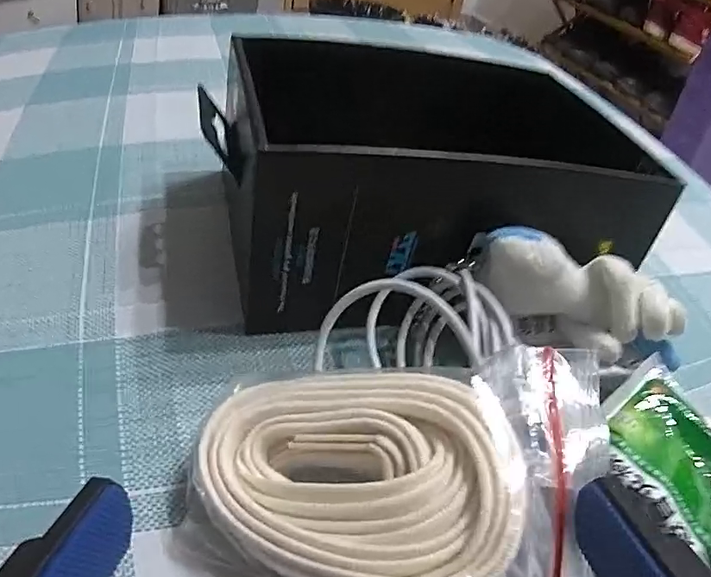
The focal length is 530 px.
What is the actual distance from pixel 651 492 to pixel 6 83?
472mm

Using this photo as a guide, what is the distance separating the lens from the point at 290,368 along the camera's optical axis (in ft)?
0.588

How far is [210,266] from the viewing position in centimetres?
21.0

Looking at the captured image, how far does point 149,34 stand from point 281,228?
0.401 metres

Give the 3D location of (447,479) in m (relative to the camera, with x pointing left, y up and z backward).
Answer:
(-0.021, -0.043, -0.113)

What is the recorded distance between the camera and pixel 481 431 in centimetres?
11.7

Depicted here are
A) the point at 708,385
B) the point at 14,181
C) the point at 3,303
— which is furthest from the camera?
the point at 14,181

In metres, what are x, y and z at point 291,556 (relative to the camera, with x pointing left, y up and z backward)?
(0.015, -0.060, -0.107)

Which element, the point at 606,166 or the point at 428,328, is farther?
the point at 606,166

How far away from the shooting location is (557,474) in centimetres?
11.3

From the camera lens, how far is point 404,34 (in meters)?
0.548

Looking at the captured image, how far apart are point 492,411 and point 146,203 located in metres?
0.188

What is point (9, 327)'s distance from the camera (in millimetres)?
168

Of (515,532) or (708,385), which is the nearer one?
(515,532)

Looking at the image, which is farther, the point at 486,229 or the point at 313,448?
the point at 486,229

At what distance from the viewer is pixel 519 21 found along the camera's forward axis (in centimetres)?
216.3

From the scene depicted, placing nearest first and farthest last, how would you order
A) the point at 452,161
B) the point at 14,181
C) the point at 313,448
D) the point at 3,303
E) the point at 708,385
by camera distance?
the point at 313,448, the point at 452,161, the point at 3,303, the point at 708,385, the point at 14,181

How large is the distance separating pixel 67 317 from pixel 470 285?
0.476 feet

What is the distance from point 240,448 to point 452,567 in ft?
0.200

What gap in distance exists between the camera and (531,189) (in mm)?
169

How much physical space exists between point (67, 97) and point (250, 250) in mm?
265

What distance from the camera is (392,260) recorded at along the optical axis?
17.8cm

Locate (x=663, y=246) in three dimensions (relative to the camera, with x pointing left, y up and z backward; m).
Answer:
(-0.199, 0.031, -0.302)
